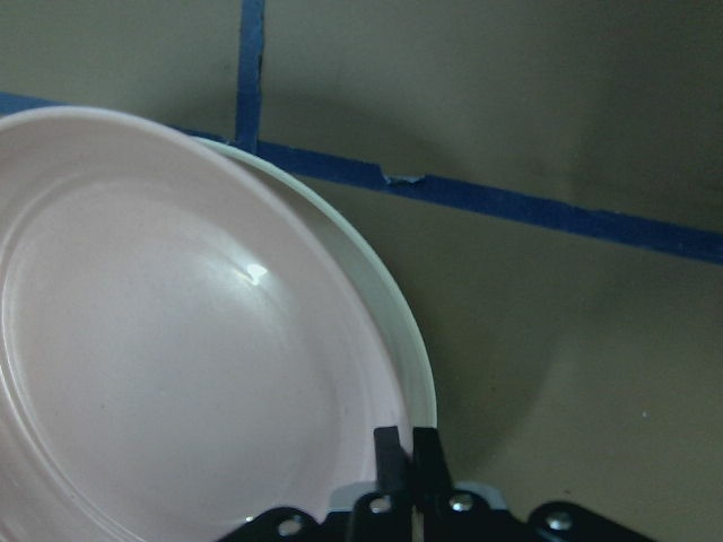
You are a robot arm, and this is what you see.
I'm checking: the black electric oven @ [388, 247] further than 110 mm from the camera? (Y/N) black electric oven not found
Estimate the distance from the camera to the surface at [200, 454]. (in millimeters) 217 mm
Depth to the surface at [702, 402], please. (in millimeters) 183 mm
